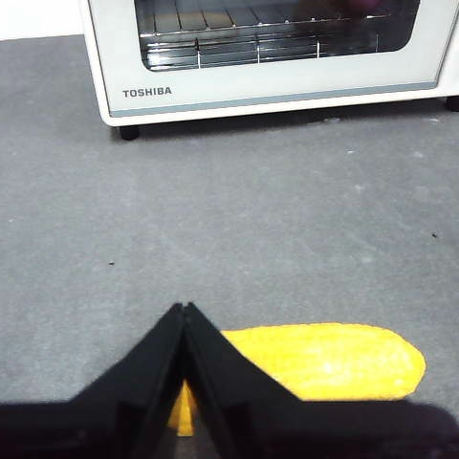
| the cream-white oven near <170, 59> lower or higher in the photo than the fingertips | Higher |
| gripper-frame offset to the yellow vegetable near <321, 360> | Right 5.4 cm, then down 3.9 cm, then forward 4.0 cm |
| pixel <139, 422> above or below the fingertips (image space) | Below |
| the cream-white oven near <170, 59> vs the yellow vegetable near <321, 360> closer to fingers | The yellow vegetable |
